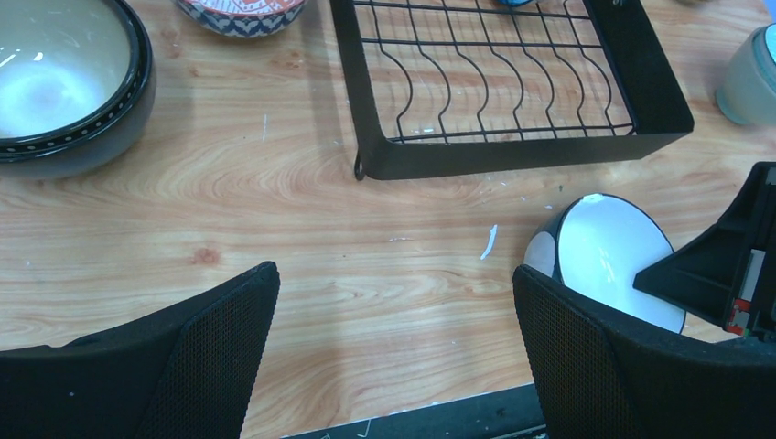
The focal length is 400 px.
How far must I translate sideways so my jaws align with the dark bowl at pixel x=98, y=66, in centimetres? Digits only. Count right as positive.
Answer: -17.8
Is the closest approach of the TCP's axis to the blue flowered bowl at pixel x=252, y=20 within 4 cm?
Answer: No
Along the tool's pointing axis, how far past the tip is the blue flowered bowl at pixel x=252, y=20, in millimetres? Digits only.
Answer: 194
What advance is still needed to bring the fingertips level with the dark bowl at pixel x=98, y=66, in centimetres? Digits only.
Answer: 13.6
